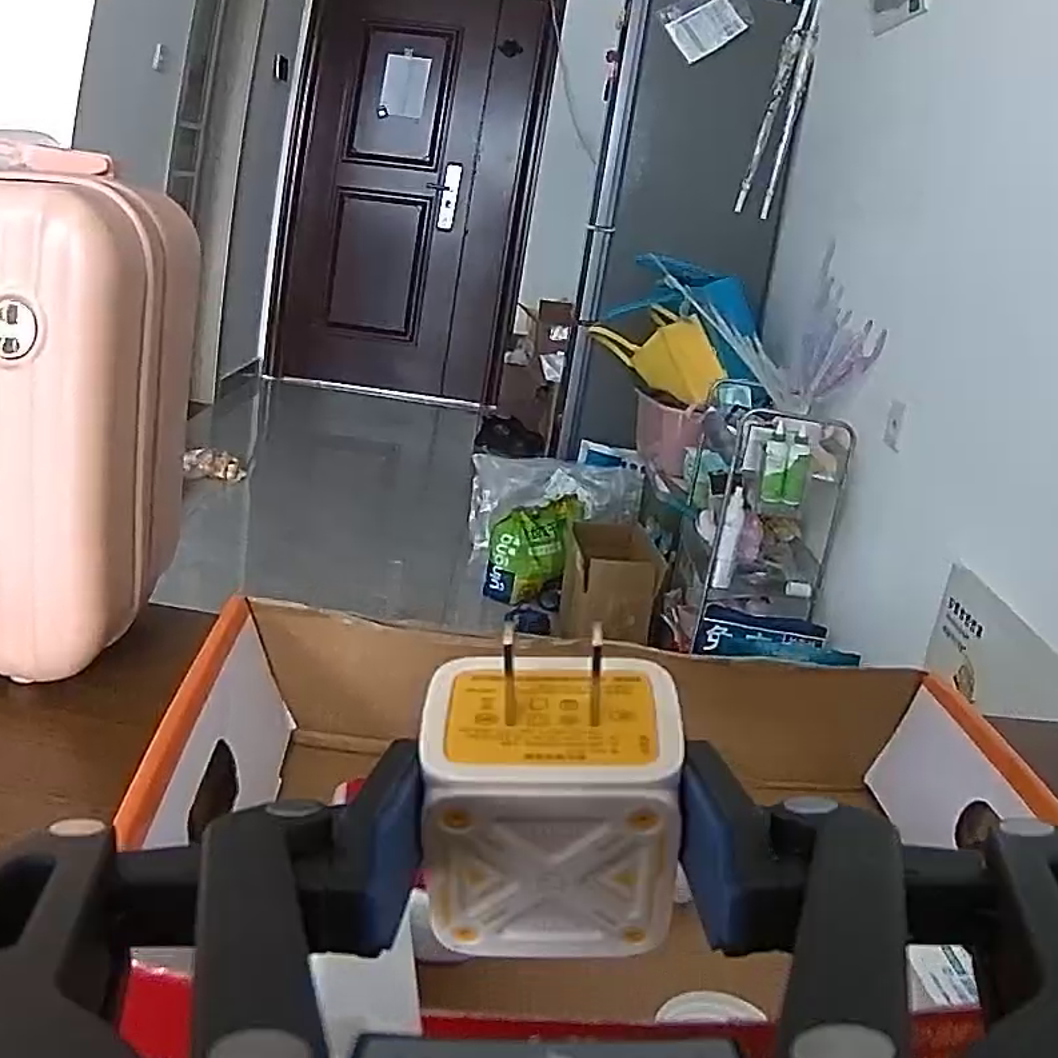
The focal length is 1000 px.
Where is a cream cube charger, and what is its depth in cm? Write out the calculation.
Position in the image: (549, 826)
Edge pixels: (426, 799), (678, 799)
Size in pixels = 678 − 426 = 252 px
True size ≈ 3.2 cm
Distance = focal length × true size ÷ size in pixels = 1000 × 3.2 ÷ 252 = 12.7 cm
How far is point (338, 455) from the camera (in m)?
3.662
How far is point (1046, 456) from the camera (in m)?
1.270
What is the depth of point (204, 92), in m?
3.430
